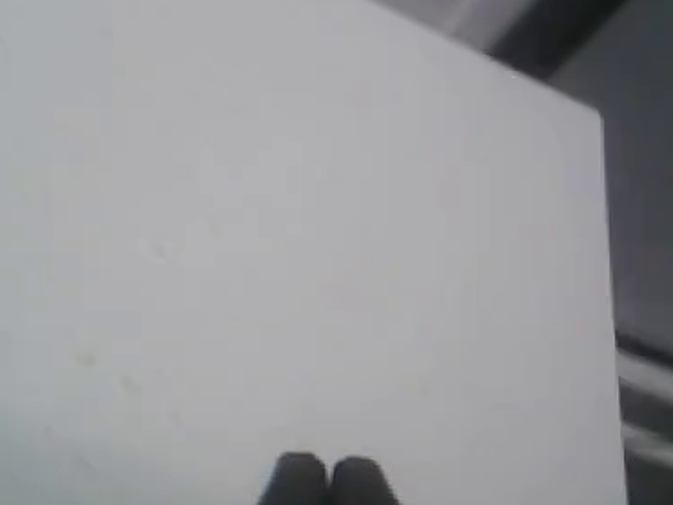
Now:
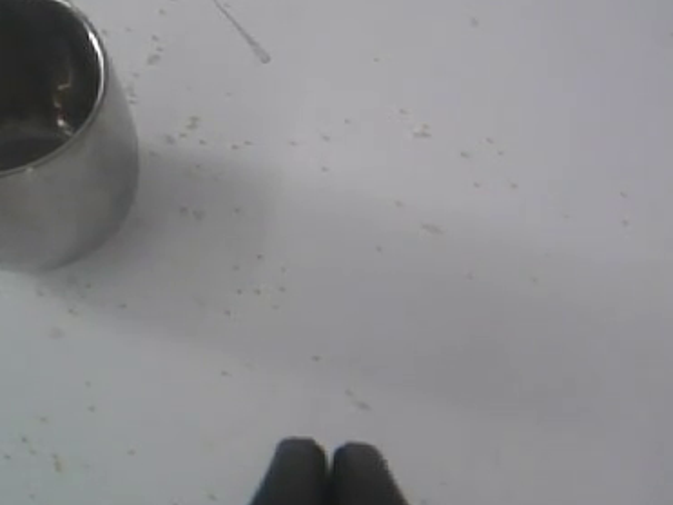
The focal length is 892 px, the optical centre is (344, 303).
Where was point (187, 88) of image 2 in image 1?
out of view
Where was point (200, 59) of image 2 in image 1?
out of view
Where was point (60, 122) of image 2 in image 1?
out of view
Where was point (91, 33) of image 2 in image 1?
out of view
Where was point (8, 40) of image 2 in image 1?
out of view
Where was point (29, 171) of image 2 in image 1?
out of view
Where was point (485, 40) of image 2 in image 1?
[161, 280]
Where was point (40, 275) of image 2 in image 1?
out of view
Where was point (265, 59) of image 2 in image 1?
out of view
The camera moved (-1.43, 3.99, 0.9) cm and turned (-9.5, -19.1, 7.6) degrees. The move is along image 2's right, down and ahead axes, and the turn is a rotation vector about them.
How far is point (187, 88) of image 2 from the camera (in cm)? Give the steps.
Match in image 1: out of view, so can't triangulate
Estimated depth ≈ 37.1 cm
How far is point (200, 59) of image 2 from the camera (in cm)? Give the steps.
Match in image 1: out of view, so can't triangulate
Estimated depth ≈ 37.7 cm
